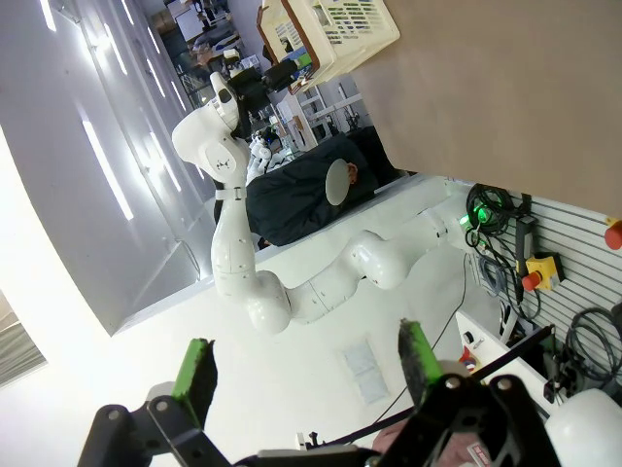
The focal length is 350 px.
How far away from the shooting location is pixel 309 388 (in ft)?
5.704

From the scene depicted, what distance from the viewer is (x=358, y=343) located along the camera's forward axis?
1.720 meters

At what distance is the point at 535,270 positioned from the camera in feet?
2.315

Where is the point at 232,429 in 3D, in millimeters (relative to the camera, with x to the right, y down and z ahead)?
(-433, 1034, 1714)

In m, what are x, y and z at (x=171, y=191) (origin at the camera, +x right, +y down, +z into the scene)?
(-1.870, -0.696, 4.394)

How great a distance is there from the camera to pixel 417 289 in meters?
1.661

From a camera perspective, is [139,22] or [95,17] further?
[139,22]

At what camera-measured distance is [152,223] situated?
3.481 meters

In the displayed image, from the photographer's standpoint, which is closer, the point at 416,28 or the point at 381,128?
the point at 416,28

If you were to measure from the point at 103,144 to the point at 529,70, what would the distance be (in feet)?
12.481

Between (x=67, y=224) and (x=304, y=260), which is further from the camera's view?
(x=67, y=224)

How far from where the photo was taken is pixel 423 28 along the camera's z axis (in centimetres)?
55.3

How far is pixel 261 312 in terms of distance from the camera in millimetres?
825

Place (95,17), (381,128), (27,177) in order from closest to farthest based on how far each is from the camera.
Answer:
(381,128), (27,177), (95,17)

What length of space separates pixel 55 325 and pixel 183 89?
232.84 inches

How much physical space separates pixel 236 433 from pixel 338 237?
48.00 inches

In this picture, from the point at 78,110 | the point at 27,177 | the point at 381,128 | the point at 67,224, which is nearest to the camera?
the point at 381,128

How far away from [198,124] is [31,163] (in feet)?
6.587

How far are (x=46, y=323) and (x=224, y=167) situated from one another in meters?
1.944

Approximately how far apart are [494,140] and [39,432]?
3.134 m

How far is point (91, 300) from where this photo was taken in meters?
1.858

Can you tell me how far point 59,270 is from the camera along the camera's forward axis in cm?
172.0

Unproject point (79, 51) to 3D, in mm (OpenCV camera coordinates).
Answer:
(-3032, -2510, 3348)
